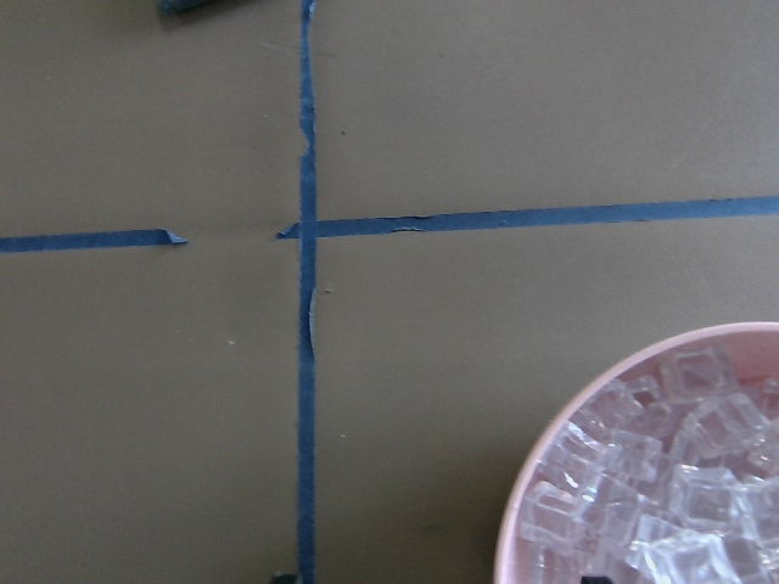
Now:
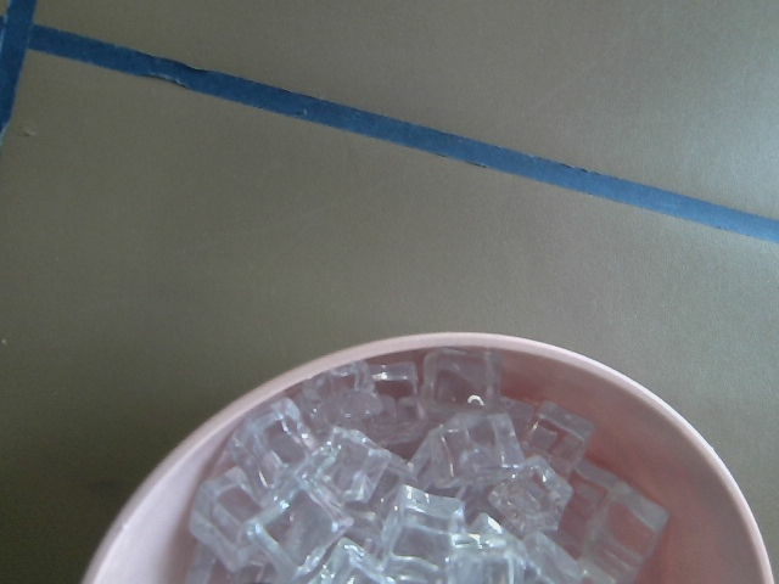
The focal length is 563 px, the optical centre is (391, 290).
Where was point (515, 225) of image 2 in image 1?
[688, 256]
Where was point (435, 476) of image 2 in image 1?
[701, 450]
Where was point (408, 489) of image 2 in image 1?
[683, 467]
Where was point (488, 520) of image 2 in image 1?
[754, 477]
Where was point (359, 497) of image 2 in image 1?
[648, 479]
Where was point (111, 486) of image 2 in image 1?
[439, 528]
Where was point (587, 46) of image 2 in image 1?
[698, 111]
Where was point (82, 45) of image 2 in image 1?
[350, 224]
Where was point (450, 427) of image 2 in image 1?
[701, 412]
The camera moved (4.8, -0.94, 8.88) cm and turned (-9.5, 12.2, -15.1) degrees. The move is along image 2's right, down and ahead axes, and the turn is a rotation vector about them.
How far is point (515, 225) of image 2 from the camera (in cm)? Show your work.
In image 1: (688, 256)
Lens distortion: small
With the camera's turn undone = (688, 256) rotated by (9.5, -12.2, 15.1) degrees = (562, 227)
Shift in x = 562 − 515 = 47 px
Pixels from centre = 562 − 391 = 171 px
Depth = (focal length × move right − pixels from centre × move ahead) ÷ shift = (563 × 4.8 − 171 × 8.88) ÷ 47 = (2702.4 − 1518.48) ÷ 47 = 1183.92 ÷ 47 = 25.2 cm
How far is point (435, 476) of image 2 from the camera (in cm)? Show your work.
In image 1: (701, 450)
Lens distortion: small
With the camera's turn undone = (701, 450) rotated by (9.5, -12.2, 15.1) degrees = (518, 396)
Shift in x = 518 − 435 = 83 px
Pixels from centre = 518 − 391 = 127 px
Depth = (focal length × move right − pixels from centre × move ahead) ÷ shift = (563 × 4.8 − 127 × 8.88) ÷ 83 = (2702.4 − 1127.76) ÷ 83 = 1574.64 ÷ 83 = 19.0 cm
